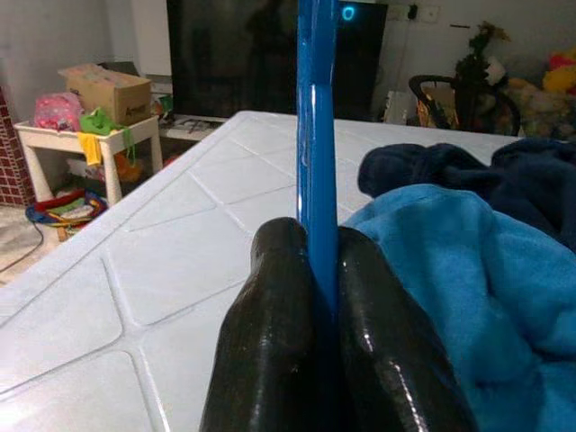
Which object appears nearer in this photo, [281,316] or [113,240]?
[281,316]

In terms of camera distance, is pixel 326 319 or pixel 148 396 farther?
pixel 148 396

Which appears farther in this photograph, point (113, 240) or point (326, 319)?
point (113, 240)

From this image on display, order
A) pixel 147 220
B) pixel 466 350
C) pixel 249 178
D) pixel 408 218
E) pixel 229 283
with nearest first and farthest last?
pixel 466 350, pixel 408 218, pixel 229 283, pixel 147 220, pixel 249 178

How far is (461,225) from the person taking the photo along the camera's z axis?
166mm

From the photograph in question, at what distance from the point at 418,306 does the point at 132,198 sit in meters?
0.348

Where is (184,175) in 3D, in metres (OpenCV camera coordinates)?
(-0.127, -0.044, 0.429)

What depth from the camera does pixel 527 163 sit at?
0.229 metres

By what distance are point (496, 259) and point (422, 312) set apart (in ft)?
0.391

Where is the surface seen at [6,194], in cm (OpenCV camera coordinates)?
(-134.4, -8.8, 170.9)

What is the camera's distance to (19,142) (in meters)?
1.637

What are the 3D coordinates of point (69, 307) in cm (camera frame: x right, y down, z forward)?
(-13.7, 5.7, 22.2)

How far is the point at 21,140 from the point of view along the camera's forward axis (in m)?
1.625

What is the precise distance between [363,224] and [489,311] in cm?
7.0

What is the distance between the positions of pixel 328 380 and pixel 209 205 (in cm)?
31.4

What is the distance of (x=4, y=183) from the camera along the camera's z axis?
5.519ft

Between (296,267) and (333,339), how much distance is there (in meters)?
0.015

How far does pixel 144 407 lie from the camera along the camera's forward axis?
0.171 metres

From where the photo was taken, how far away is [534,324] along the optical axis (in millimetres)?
159

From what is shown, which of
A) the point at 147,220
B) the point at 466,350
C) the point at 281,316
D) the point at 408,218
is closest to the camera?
the point at 281,316

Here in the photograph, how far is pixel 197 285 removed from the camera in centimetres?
25.4

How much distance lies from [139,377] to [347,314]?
0.535ft

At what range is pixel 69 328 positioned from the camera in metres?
0.208
